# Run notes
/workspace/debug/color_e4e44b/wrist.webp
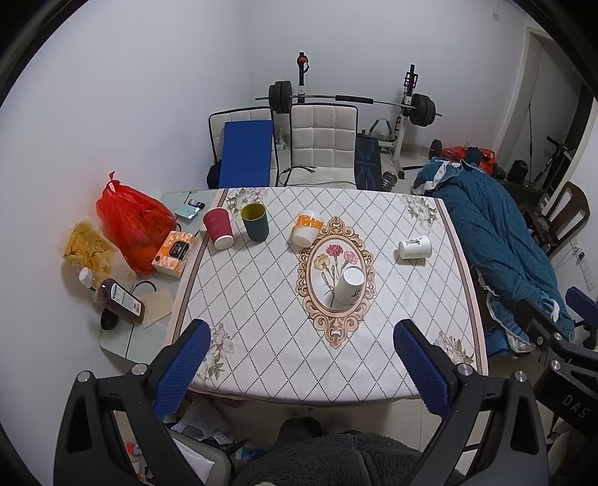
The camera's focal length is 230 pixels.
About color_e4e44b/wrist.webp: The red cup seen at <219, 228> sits 65.4 cm from the camera.
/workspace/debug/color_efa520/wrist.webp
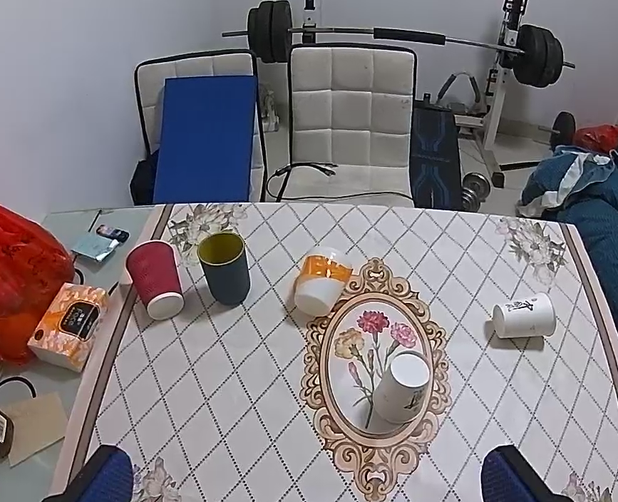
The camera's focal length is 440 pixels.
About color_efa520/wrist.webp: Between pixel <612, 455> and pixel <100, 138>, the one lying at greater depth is pixel <100, 138>.
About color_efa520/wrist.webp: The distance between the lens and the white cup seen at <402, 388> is 50.9 cm.
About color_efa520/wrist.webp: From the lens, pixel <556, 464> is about 49.4 cm away.
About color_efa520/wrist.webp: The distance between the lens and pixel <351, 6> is 211.9 cm.
